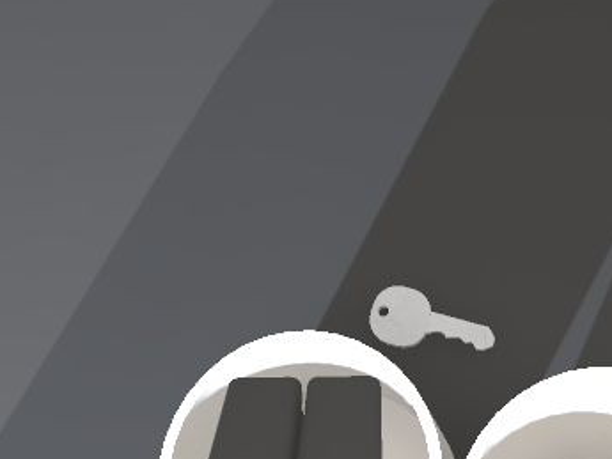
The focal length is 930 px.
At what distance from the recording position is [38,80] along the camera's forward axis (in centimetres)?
40.8

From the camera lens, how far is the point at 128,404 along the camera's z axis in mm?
349

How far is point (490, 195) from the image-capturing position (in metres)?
0.35

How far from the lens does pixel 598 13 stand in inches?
14.25

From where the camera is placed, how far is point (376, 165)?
360mm

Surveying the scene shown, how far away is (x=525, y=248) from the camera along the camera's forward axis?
336mm

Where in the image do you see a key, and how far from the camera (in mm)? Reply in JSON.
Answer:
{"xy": [421, 321], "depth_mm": 332}

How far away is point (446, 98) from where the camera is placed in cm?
36.3

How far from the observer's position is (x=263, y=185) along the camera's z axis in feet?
1.21
